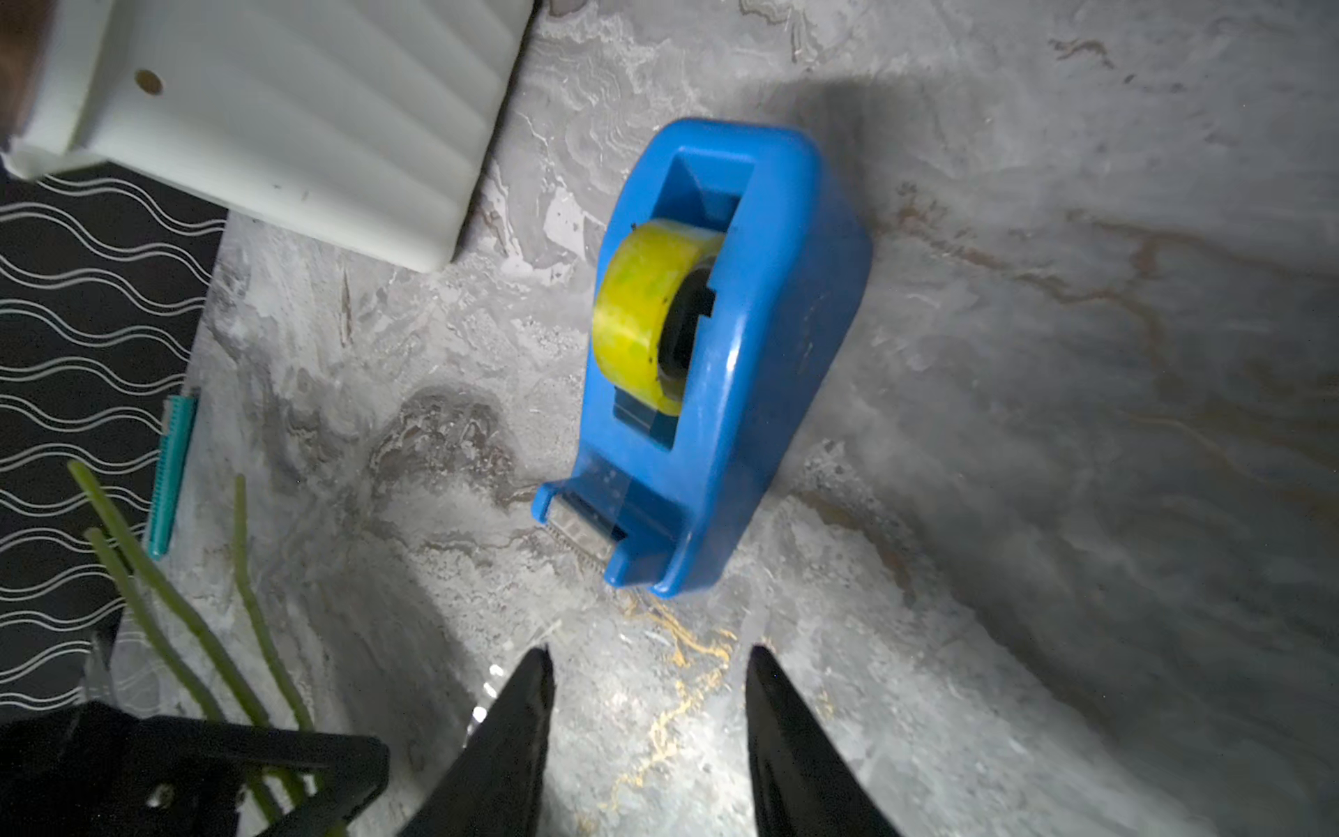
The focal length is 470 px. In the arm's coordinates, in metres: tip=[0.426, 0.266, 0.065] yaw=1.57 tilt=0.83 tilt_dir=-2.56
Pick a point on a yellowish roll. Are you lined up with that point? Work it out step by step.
Yellowish roll: at (644, 312)
Going straight down, the gripper lands at: (744, 625)
Gap right in the image ~ 0.002 m
Gap up in the image ~ 0.070 m
Image right, in the arm's axes = (cos(yaw), sin(yaw)) = (cos(1.57), sin(1.57)) = (0.001, 1.000)
Image up, in the arm's axes = (-sin(yaw), cos(yaw)) = (-1.000, 0.001)
Move = gap right * image right + gap up * image up = 0.002 * (0.001, 1.000) + 0.070 * (-1.000, 0.001) = (-0.070, 0.002) m
Target = tip + move = (0.426, 0.266) + (-0.070, 0.002) = (0.356, 0.268) m
Length of the move = sqrt((-0.070)**2 + 0.002**2) = 0.070 m
Lined up (within 0.02 m)? 0.070 >= 0.02, so no
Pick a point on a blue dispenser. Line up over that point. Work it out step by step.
Blue dispenser: at (769, 347)
Going straight down, the gripper lands at: (744, 625)
Gap right in the image ~ 0.023 m
Gap up in the image ~ 0.065 m
Image right, in the arm's axes = (cos(yaw), sin(yaw)) = (cos(1.57), sin(1.57)) = (0.001, 1.000)
Image up, in the arm's axes = (-sin(yaw), cos(yaw)) = (-1.000, 0.001)
Move = gap right * image right + gap up * image up = 0.023 * (0.001, 1.000) + 0.065 * (-1.000, 0.001) = (-0.065, 0.023) m
Target = tip + move = (0.426, 0.266) + (-0.065, 0.023) = (0.361, 0.289) m
Length of the move = sqrt((-0.065)**2 + 0.023**2) = 0.069 m
Lined up already (within 0.02 m)? 0.069 >= 0.02, so no
